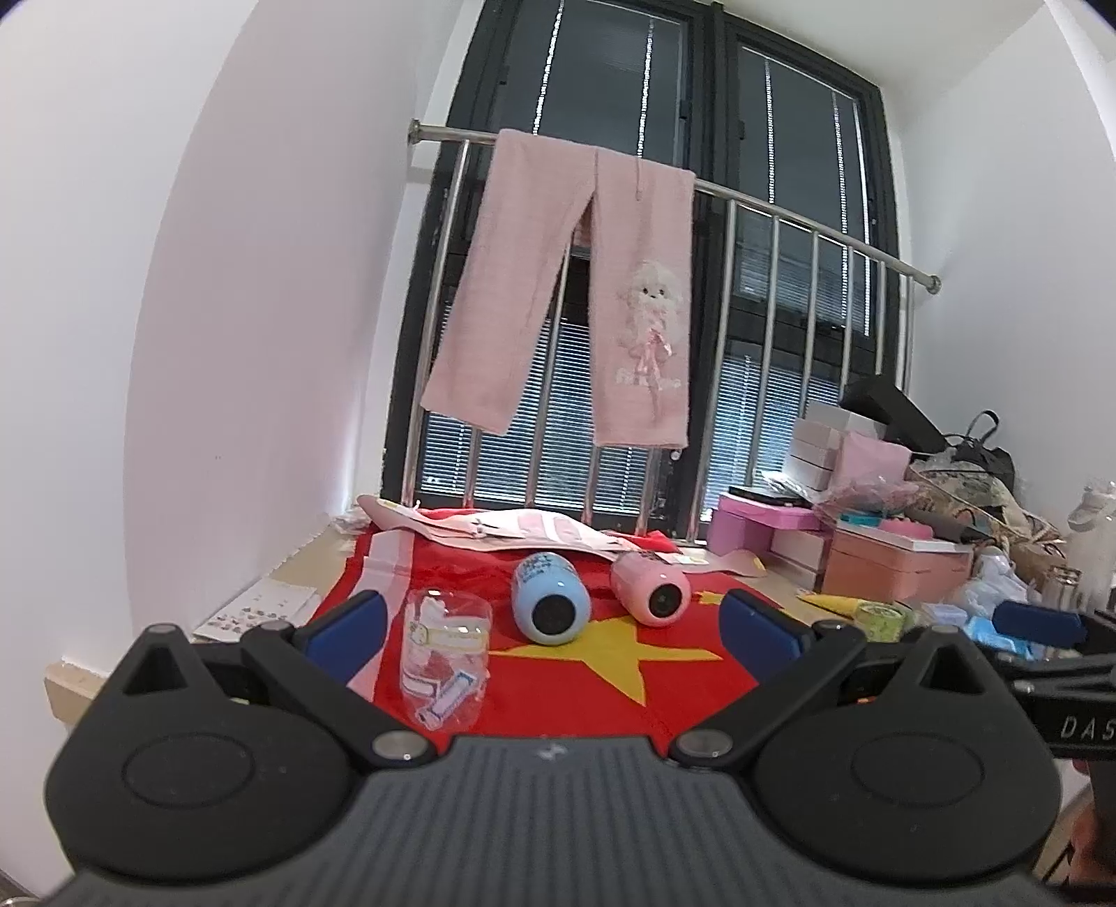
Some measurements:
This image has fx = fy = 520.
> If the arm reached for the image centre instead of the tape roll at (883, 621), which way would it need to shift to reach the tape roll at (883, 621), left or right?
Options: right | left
right
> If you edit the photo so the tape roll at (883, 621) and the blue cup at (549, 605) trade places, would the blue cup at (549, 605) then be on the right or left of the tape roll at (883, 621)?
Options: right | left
right
